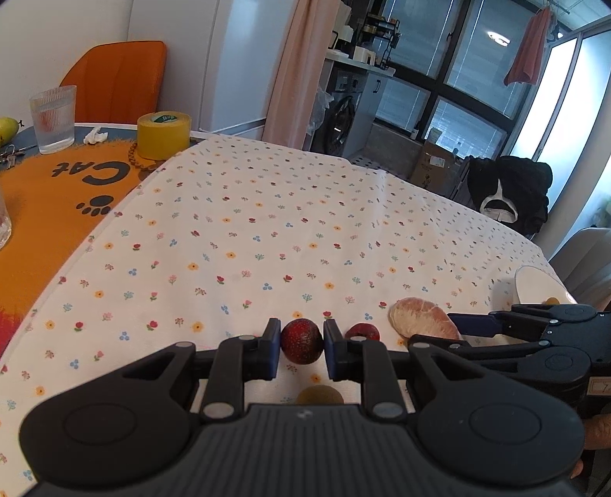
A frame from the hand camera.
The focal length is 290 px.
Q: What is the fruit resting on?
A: The fruit is on a table covered with a white cloth with a small floral print.
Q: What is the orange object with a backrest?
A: A chair.
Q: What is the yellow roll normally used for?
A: It is tape, normally used for sticking or sealing things.
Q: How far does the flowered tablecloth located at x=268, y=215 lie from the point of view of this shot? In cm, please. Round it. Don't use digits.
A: thirty centimetres
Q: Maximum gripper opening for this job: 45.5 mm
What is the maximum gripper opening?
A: 45.5 mm
